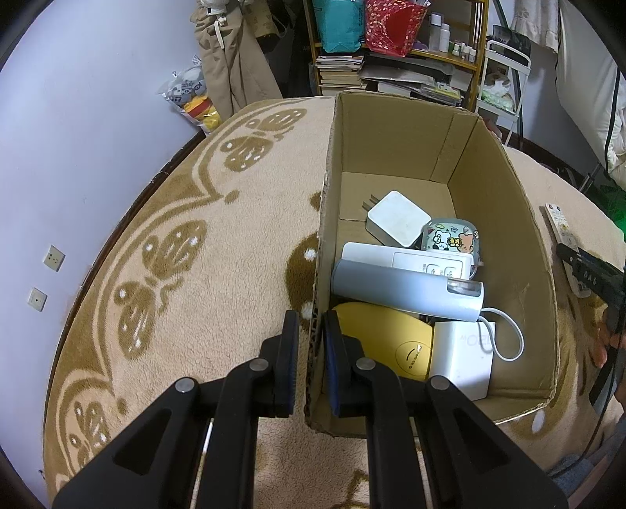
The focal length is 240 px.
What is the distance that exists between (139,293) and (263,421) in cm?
21.3

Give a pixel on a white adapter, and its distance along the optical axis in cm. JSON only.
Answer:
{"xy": [464, 358], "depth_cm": 12.9}

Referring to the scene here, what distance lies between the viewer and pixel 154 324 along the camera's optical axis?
22.1 cm

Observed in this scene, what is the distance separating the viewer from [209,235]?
0.878 ft

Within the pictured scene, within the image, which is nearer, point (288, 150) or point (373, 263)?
point (373, 263)

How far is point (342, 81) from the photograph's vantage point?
81.0cm

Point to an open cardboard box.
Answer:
(325,235)

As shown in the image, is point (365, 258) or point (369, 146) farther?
point (369, 146)

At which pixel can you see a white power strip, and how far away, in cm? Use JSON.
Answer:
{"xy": [407, 259], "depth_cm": 17.5}

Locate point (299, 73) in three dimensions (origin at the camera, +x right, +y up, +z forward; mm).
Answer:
(-47, 836, 879)

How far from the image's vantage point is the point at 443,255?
6.50 inches

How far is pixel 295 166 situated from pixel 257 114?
22.0 cm

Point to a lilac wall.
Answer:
(78, 118)

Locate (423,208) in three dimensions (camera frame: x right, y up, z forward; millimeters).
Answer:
(123, 51, 238)

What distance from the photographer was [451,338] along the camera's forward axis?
0.446 ft

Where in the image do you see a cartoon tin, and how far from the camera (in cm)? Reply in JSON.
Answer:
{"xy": [450, 235], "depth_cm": 17.3}

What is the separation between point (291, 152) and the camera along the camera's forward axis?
0.323 metres

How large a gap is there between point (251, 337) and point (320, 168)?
0.215 metres

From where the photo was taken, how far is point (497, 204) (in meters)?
0.152

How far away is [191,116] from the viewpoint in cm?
84.2

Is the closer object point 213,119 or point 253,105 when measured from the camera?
point 253,105

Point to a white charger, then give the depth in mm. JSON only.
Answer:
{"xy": [399, 217], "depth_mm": 207}

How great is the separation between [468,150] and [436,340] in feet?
0.613
